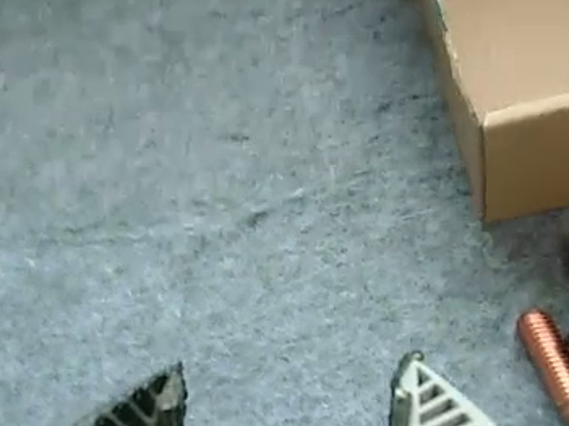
Input: Give me the range from the camera to the spot at (376,363). (in cm) Roughly is fine. Return JSON.
Output: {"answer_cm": 22}
Input: distance camera the spot at (101,423)
(in cm) Roughly is fine. Return JSON.
Output: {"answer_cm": 11}
Input: Along the viewing direction, how far away is the spot at (508,149)? (in cm) Roughly is fine. Return JSON.
Output: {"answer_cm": 19}
